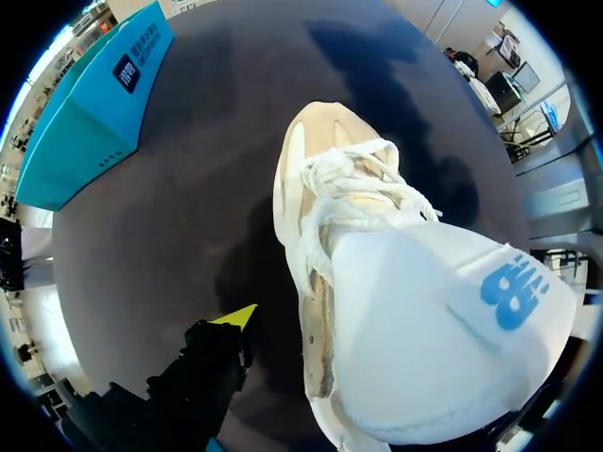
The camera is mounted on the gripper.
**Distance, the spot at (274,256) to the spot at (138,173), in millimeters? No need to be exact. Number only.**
199

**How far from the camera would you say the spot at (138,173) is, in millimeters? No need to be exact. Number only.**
178

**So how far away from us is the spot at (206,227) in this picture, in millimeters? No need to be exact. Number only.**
175

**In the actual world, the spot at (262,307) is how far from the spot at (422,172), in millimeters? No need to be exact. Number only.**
222

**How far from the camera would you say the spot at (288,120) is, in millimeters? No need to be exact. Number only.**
190

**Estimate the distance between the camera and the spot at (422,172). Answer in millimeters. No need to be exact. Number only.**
190

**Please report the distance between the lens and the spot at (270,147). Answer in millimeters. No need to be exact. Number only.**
186

